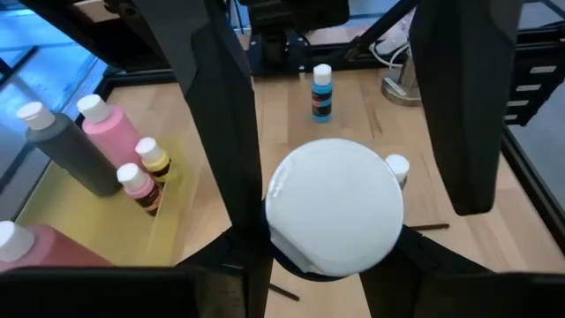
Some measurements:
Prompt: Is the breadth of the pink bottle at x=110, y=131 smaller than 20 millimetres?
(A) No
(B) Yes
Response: A

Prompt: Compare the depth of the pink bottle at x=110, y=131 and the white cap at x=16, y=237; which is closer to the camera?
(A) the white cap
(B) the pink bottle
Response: A

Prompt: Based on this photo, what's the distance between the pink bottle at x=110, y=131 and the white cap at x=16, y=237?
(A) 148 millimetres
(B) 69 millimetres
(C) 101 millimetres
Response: A

